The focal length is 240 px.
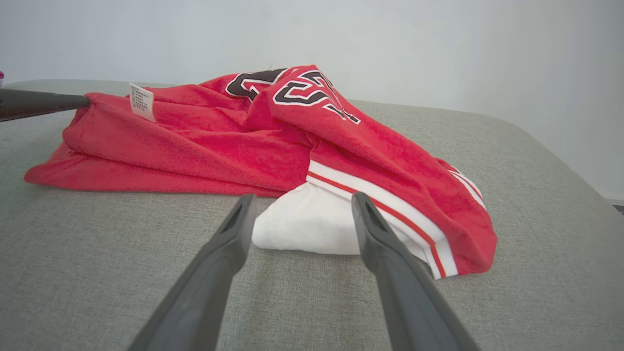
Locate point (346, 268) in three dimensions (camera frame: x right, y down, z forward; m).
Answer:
(0.025, 0.054, 0.172)

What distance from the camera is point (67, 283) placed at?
155 mm

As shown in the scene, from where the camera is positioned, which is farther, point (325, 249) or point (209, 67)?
point (209, 67)

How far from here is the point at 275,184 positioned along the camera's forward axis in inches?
7.96

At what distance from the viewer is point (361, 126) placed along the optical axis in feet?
0.639

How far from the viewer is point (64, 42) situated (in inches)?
22.04

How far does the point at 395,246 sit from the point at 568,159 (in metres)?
0.894

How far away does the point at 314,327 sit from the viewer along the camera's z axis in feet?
0.481

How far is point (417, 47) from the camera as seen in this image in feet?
1.682

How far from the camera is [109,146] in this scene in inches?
8.33

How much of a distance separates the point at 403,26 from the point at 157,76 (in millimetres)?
606

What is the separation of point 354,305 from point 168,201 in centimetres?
17.1

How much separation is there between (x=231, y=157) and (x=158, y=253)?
0.094 meters

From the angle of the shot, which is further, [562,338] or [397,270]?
[562,338]

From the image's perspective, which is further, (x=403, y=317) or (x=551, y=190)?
(x=551, y=190)

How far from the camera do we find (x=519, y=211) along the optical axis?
22.3cm

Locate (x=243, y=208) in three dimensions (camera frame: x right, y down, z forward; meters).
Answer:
(-0.029, 0.006, 0.100)

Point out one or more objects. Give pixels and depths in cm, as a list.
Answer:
- garment [220, 142]: 21.1 cm
